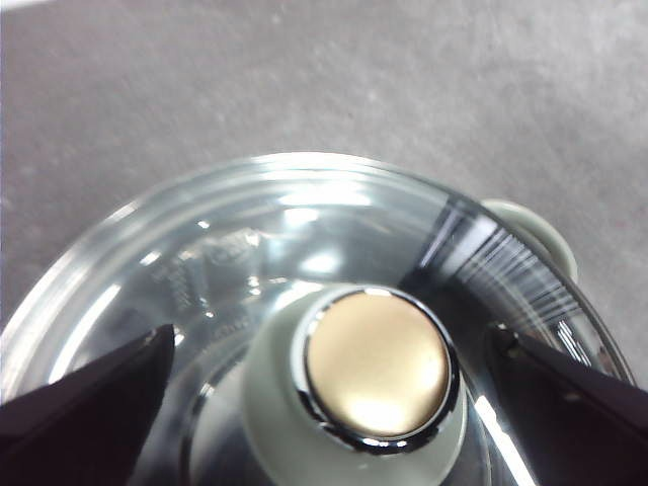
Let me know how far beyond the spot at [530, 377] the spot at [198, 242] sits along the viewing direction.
roughly 9.9 cm
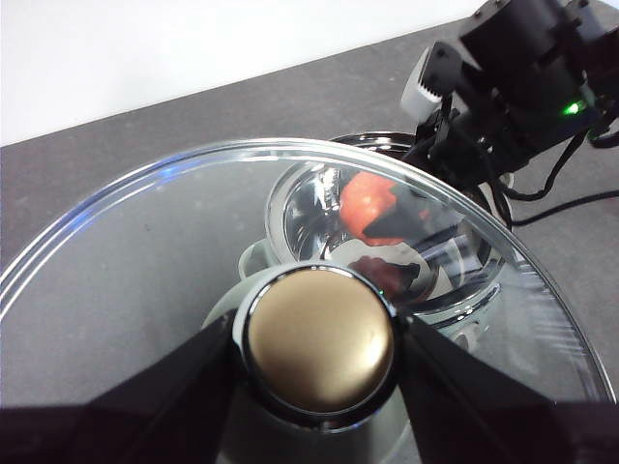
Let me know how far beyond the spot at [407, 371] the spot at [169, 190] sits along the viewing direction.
roughly 7.5 cm
